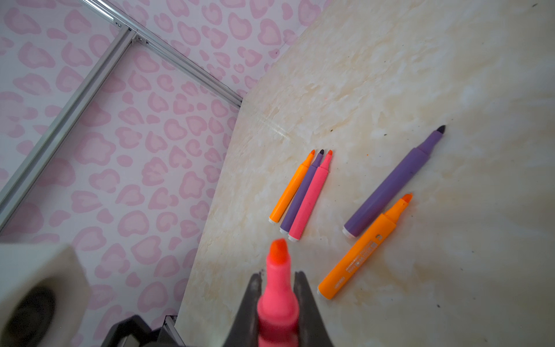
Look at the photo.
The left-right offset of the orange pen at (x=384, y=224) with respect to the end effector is ninety-six millimetres right.
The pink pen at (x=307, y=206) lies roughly one hundred sixty-three millimetres from the fingertips.
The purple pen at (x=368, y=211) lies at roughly one hundred eighty-five millimetres from the camera.
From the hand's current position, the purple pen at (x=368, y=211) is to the right.
